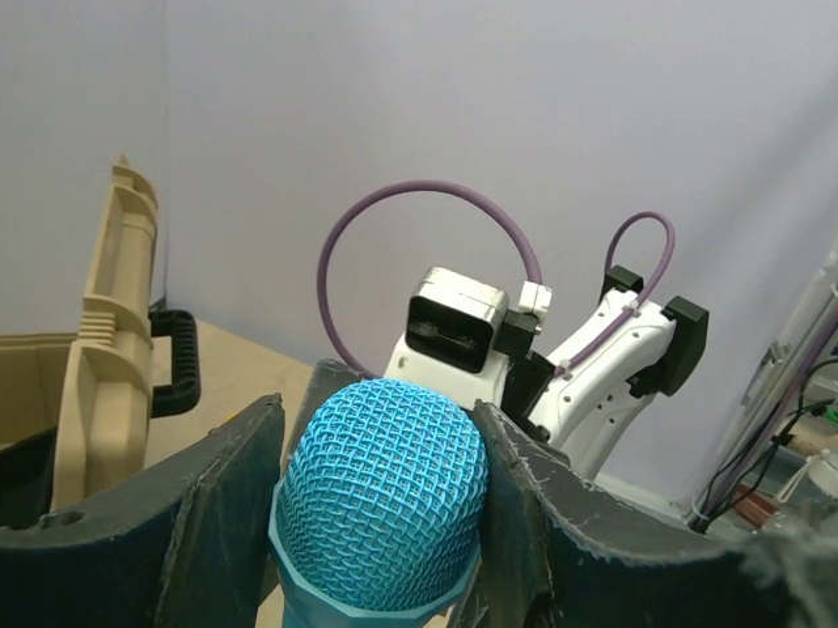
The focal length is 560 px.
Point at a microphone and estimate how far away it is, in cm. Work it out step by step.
Pixel: (379, 493)
Edges: (273, 503), (482, 503)
Apparent span = 482 - 273 = 209 px
Physical span ~ 4.3 cm
Depth = focal length * physical span / apparent span = 560 * 4.3 / 209 = 11.5 cm
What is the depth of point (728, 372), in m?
0.824
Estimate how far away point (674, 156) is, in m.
0.731
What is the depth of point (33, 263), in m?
0.807
